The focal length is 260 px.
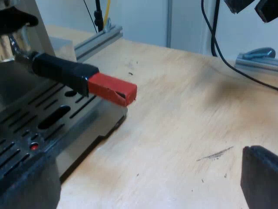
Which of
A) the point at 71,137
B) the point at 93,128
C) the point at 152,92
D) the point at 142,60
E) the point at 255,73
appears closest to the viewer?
the point at 71,137

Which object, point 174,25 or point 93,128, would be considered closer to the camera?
point 93,128

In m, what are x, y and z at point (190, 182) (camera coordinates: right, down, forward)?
(0.063, 0.093, 0.345)

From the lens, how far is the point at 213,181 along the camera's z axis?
0.345m

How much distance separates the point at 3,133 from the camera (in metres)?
0.344

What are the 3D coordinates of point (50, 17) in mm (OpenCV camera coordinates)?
(-414, -421, 1191)

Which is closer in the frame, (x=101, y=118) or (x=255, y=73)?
(x=101, y=118)

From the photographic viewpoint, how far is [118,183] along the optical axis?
1.134 feet

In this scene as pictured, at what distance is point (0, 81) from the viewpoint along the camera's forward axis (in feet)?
1.215

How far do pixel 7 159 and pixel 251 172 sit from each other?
285 mm

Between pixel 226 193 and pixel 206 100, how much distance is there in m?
0.206

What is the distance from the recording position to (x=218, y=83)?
1.773 ft

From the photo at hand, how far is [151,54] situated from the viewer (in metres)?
0.656

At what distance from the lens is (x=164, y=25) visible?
1329 mm

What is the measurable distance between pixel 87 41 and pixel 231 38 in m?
0.836

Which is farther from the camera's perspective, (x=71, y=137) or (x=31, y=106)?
(x=31, y=106)

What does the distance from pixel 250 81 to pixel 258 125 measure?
142 millimetres

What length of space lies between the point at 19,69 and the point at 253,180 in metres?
0.377

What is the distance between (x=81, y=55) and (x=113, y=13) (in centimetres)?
70.4

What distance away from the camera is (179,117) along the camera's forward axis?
17.92 inches

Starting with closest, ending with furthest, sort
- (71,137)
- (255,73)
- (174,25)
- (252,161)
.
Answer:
1. (252,161)
2. (71,137)
3. (255,73)
4. (174,25)

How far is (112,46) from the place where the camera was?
70.2 centimetres

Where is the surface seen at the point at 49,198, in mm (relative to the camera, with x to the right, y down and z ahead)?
(-38, 36, 110)
